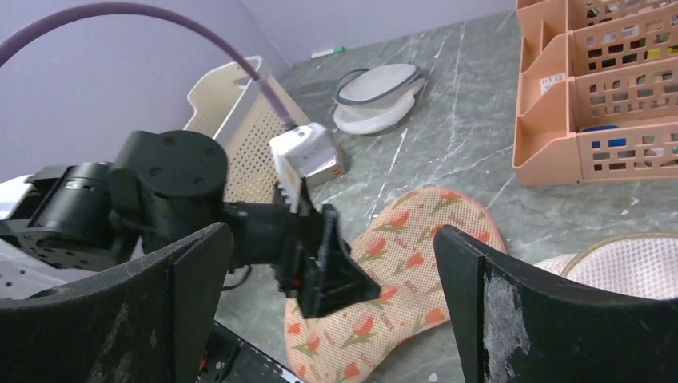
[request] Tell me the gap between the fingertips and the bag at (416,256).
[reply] ~29.6 cm.
